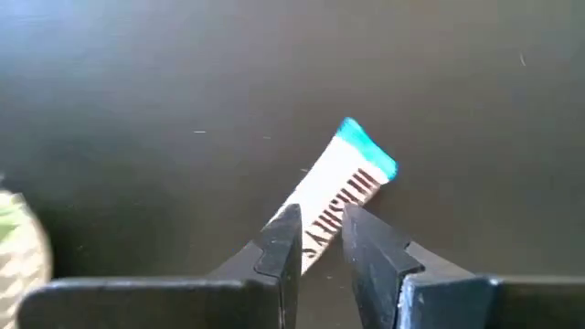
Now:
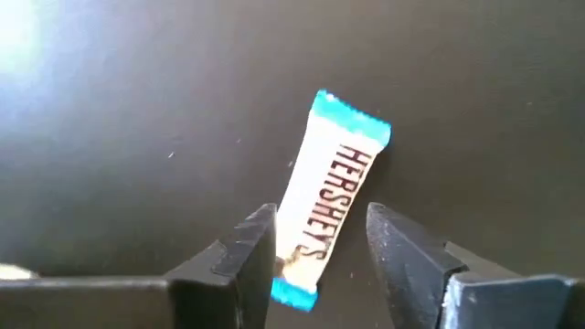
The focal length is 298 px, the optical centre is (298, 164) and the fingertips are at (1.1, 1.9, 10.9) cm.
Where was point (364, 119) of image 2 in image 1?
[378, 152]
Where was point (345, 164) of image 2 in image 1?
[357, 185]
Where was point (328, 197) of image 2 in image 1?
[335, 207]
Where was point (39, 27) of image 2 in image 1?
out of view
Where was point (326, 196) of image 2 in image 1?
[334, 206]
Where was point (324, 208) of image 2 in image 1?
[328, 216]
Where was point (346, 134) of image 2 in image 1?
[363, 161]
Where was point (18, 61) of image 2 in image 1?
out of view
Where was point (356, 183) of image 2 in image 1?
[360, 201]
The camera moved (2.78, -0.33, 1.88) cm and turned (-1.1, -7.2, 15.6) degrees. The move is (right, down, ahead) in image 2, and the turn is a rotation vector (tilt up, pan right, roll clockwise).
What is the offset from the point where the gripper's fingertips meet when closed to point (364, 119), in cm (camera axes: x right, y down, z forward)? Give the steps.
In image 1: (378, 152)
Lens distortion: small
With the camera's turn undone = (378, 152) rotated by (1.1, 7.2, -15.6) degrees = (412, 118)
Disparity in x = 412 - 364 = 48 px
Pixels from centre = 412 - 298 = 114 px
Depth = (focal length · move right - pixels from centre · move ahead) / disparity = (298 · 2.78 - 114 · 1.88) / 48 = (828.44 - 214.32) / 48 = 614.12 / 48 = 12.8 cm
Right of the camera = (x - centre x) · depth / focal length = (364 - 298) · 12.8 / 298 = 2.8 cm
Down from the camera = (y - centre y) · depth / focal length = (119 - 164) · 12.8 / 298 = -1.9 cm
Offset = (right, down, depth) - fingertips = (2.8, -1.9, 12.8) - (1.1, 1.9, 10.9) = (1.7, -3.8, 1.9) cm
Would the fingertips close on that exact spot? no
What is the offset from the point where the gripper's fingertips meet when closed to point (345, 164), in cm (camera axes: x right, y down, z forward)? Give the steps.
In image 1: (357, 185)
Lens distortion: small
With the camera's turn undone = (357, 185) rotated by (1.1, 7.2, -15.6) degrees = (399, 158)
Disparity in x = 399 - 345 = 54 px
Pixels from centre = 399 - 298 = 101 px
Depth = (focal length · move right - pixels from centre · move ahead) / disparity = (298 · 2.78 - 101 · 1.88) / 54 = (828.44 - 189.88) / 54 = 638.56 / 54 = 11.8 cm
Right of the camera = (x - centre x) · depth / focal length = (345 - 298) · 11.8 / 298 = 1.9 cm
Down from the camera = (y - centre y) · depth / focal length = (164 - 164) · 11.8 / 298 = 0.0 cm
Offset = (right, down, depth) - fingertips = (1.9, 0.0, 11.8) - (1.1, 1.9, 10.9) = (0.8, -1.9, 0.9) cm
Would the fingertips close on that exact spot? maybe
